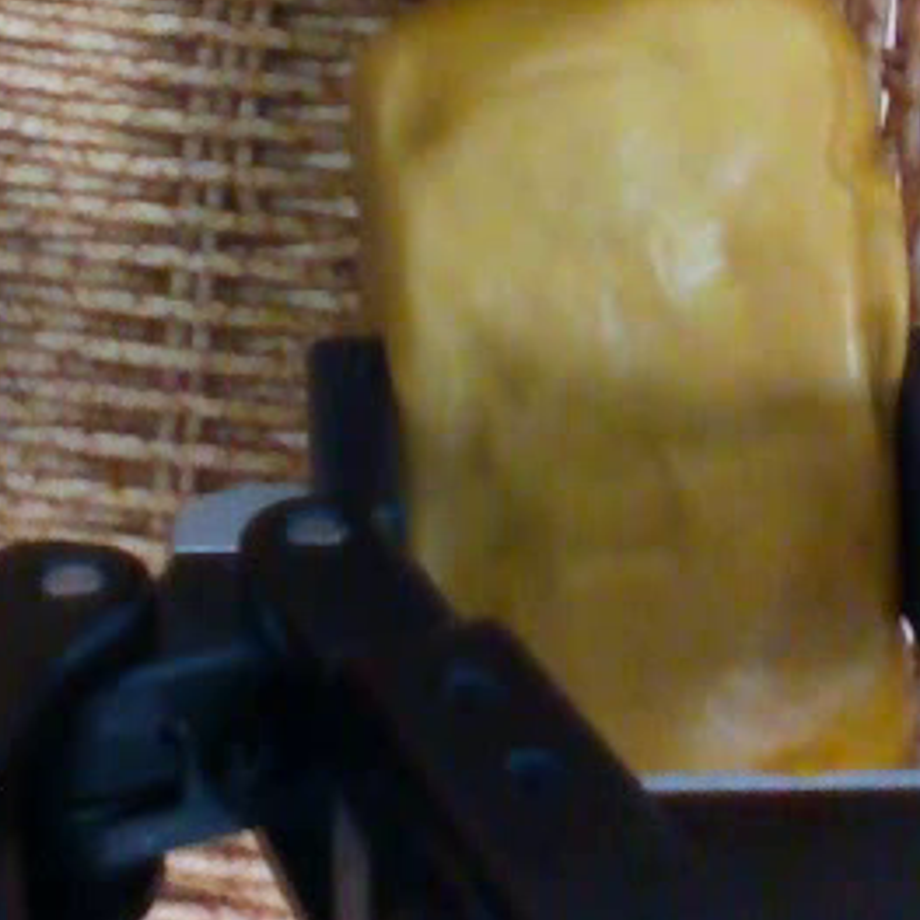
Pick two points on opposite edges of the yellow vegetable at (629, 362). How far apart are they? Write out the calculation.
True size ≈ 4.4 cm
Edges: (395, 379), (905, 343)
Apparent size = √((905 − 395)² + (379 − 343)²) = 511 px
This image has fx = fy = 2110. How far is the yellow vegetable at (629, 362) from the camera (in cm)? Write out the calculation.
Depth = focal length × true size ÷ apparent size = 2110 × 4.4 ÷ 511 = 18.2 cm
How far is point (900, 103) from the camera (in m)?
0.241
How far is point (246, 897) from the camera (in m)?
0.227
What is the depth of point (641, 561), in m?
0.179
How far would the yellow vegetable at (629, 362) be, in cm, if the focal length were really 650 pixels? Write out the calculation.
Depth = focal length × true size ÷ apparent size = 650 × 4.4 ÷ 511 = 5.6 cm
